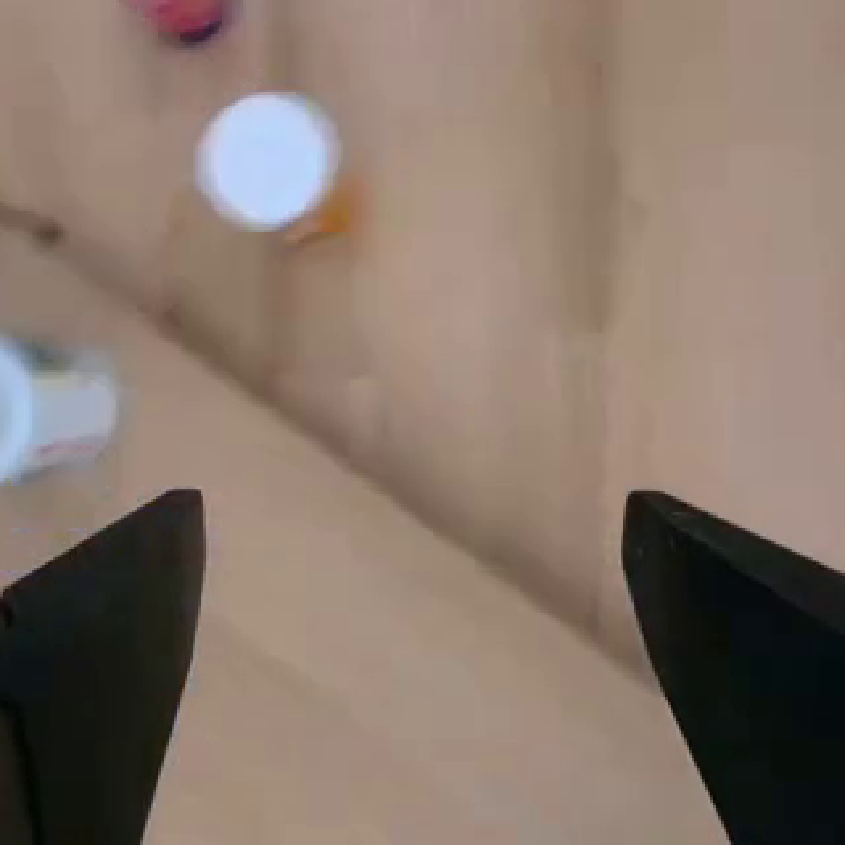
**Find the true width of the white cap near column 270, row 143.
A) 11 millimeters B) 23 millimeters C) 48 millimeters**
C)

**Depth reading at the white cap near column 270, row 143?
A) 875 millimeters B) 504 millimeters C) 168 millimeters D) 291 millimeters**
D)

